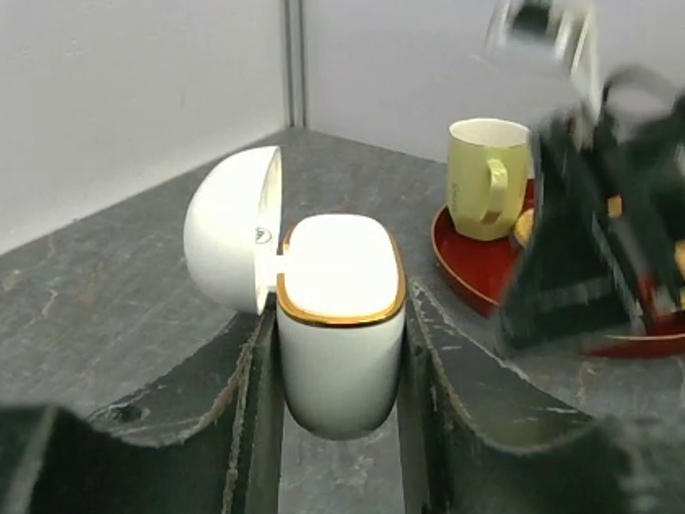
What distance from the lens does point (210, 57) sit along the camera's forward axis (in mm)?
852

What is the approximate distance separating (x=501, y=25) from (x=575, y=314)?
0.136 meters

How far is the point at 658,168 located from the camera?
0.852ft

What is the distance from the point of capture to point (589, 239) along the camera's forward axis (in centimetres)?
28.0

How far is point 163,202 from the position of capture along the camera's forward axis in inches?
29.92

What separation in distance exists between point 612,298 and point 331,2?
74.7 centimetres

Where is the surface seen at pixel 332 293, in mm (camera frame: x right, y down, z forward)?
(-2, 6, 109)

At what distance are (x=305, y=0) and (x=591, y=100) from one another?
748mm

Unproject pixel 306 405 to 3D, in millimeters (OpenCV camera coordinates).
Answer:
(-6, 25, 112)

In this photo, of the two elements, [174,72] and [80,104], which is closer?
[80,104]

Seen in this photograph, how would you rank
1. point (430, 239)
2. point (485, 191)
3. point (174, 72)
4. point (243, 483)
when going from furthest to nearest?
point (174, 72) → point (430, 239) → point (485, 191) → point (243, 483)

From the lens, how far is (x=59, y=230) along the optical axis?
705 mm

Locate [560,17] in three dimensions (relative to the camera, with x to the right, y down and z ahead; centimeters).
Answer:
(9.6, -10.5, 27.1)

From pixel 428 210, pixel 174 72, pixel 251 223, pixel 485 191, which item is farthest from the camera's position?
pixel 174 72

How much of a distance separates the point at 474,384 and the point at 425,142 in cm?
84.2

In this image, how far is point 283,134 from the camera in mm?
962

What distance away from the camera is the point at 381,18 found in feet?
2.842

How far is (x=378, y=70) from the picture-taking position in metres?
0.905

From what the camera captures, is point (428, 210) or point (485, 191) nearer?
point (485, 191)

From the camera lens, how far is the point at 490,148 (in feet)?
1.944

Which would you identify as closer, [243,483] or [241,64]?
[243,483]

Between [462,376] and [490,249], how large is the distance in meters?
0.577

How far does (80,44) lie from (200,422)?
2.375ft
